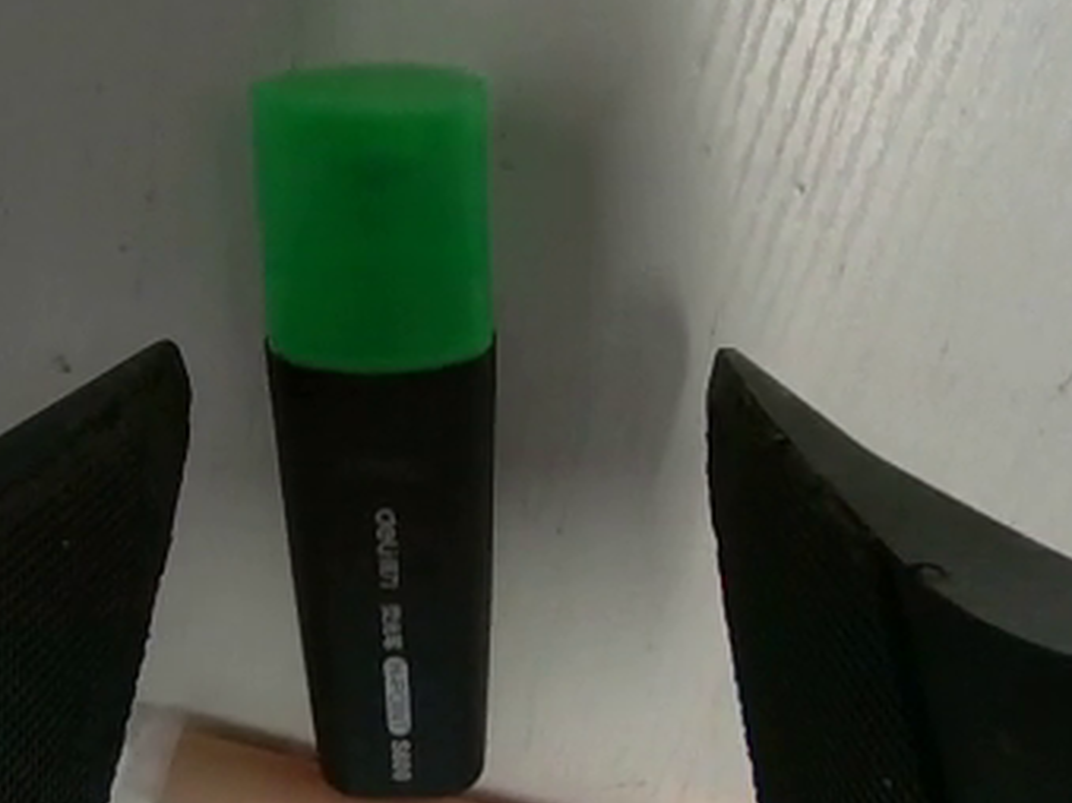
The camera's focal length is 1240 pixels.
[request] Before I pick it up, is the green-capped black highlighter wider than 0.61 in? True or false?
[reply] True
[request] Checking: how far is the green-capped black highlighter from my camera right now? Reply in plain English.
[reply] Looking through the camera, the green-capped black highlighter is about 5.2 in away.
